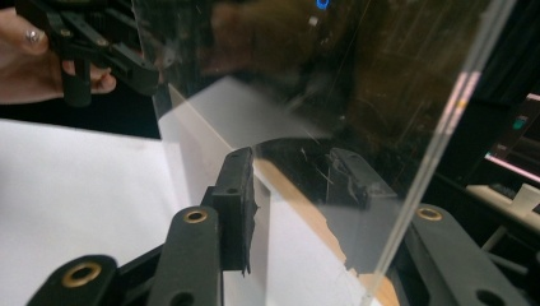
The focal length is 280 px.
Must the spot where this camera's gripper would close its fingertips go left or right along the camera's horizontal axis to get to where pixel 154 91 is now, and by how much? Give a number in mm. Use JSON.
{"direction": "left", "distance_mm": 99}

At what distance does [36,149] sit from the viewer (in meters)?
0.42

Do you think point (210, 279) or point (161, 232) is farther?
point (161, 232)

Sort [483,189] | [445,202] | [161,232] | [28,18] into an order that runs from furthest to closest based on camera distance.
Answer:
[445,202] → [483,189] → [161,232] → [28,18]

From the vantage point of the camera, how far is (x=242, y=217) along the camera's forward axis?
0.08m

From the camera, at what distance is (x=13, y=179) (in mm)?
355

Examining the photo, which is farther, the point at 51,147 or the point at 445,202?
the point at 445,202

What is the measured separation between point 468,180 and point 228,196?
164.8 centimetres

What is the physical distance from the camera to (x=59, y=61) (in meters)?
0.28

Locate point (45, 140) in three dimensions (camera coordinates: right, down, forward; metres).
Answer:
(-0.366, -0.019, 0.449)

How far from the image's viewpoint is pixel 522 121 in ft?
4.18

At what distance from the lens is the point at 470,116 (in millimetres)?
1527

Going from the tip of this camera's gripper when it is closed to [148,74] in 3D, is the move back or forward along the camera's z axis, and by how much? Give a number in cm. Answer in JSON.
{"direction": "forward", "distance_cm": 9.2}

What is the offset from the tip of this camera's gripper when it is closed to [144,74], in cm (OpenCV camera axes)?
(-10.1, -6.4, 9.2)

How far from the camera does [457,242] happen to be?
0.195ft

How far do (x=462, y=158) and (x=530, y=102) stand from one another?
0.37 m

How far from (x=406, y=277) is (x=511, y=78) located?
214.3 cm

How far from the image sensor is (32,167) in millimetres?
386

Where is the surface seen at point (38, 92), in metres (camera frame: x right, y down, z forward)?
(-0.250, -0.065, 0.298)

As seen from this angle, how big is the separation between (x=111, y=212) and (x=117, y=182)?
0.228 feet

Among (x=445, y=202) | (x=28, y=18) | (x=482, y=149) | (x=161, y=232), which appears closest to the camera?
(x=28, y=18)

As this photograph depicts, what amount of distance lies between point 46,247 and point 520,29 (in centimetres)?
229.8

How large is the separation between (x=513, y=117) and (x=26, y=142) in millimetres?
1762

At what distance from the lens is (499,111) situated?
136.0cm

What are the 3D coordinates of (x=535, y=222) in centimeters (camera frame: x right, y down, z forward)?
(92.2, 24.2, 95.5)

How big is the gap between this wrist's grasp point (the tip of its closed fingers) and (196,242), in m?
0.06

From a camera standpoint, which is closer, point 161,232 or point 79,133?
point 161,232
